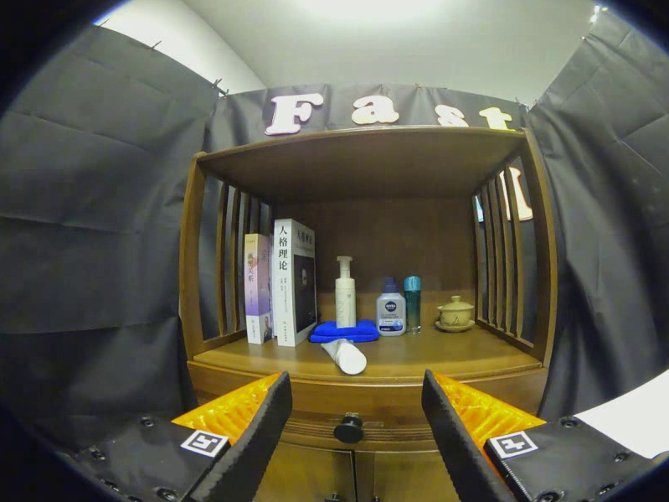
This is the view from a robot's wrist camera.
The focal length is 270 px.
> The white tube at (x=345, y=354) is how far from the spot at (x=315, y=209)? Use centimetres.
About 49 centimeters
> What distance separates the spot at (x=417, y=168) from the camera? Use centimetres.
About 49 centimeters
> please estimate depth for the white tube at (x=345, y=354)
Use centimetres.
About 33 centimeters
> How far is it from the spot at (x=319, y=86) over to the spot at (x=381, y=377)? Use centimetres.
About 174 centimeters
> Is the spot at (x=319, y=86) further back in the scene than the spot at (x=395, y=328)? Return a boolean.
True
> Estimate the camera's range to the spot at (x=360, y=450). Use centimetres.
About 28 centimeters
